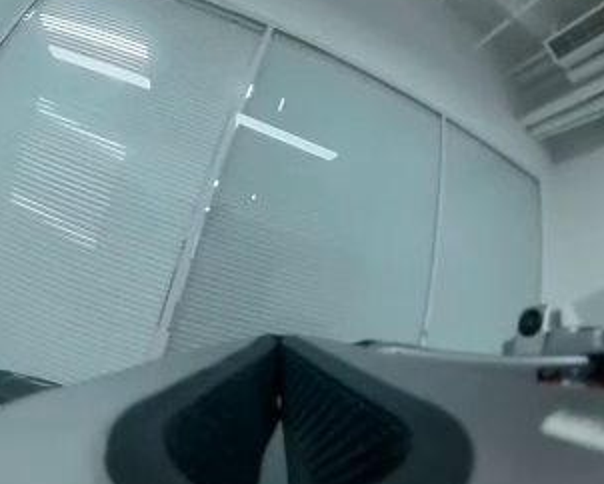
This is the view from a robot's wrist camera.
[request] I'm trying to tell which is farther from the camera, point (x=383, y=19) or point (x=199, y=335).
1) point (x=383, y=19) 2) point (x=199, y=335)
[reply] 1
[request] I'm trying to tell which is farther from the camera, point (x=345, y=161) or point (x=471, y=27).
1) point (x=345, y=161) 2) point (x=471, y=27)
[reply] 2
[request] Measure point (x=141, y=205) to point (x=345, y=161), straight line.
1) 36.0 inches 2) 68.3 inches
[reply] 1
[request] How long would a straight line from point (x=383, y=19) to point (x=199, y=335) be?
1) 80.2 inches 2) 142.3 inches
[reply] 1
